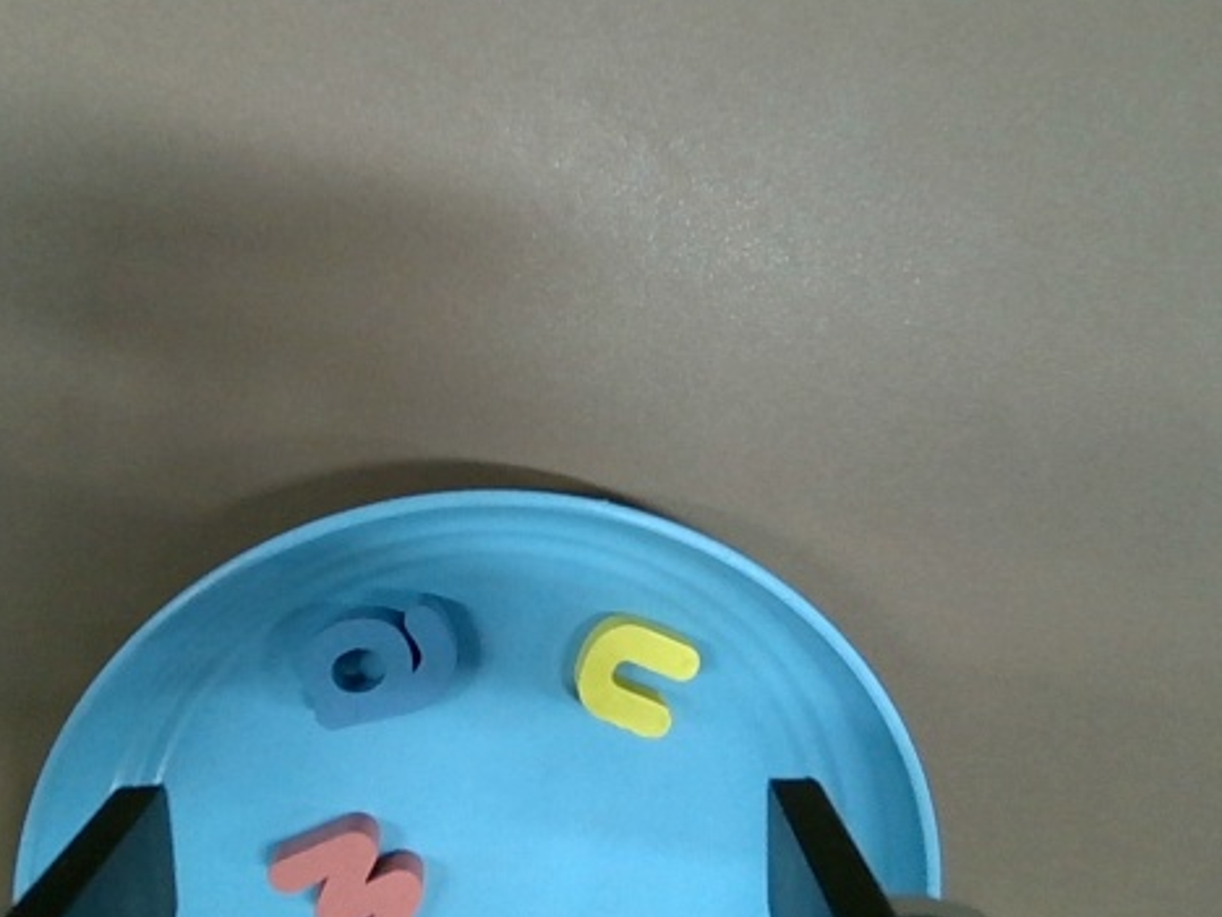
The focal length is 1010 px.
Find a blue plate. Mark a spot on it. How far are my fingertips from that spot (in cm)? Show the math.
Where the fingertips would meet: pixel (472, 795), depth ≈ 16.4 cm
Blue plate: pixel (594, 855), depth ≈ 23.3 cm
Forward = object depth - fingertip depth = 23.3 - 16.4 = 6.9 cm
Right of the fingertips ≈ 2.4 cm
Down from the fingertips ≈ 3.9 cm
Straight-line distance = sqrt(forward^2 + right^2 + down^2) = sqrt(6.9^2 + 2.4^2 + 3.9^2) = 8.3 cm
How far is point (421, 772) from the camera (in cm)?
22.6
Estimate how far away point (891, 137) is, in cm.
20.9
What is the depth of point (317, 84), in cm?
20.1
